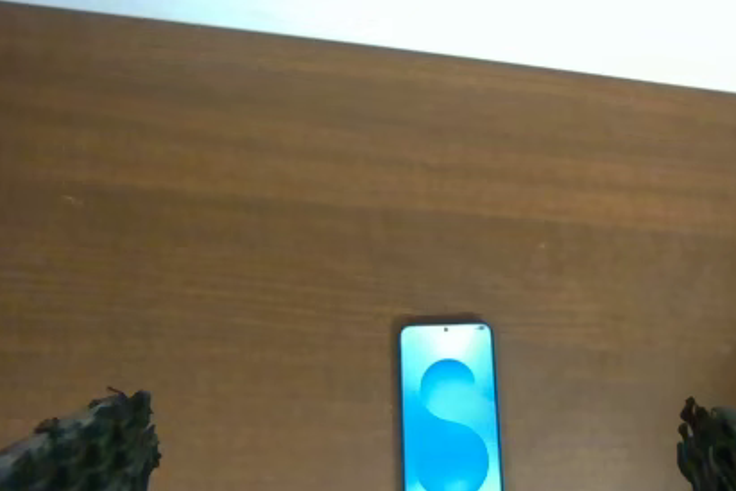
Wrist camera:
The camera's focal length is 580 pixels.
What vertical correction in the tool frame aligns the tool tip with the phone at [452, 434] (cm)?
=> down by 26.2
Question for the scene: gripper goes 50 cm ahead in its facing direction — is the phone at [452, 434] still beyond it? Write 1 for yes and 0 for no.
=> 0
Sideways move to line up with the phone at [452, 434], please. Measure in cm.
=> right by 1.6
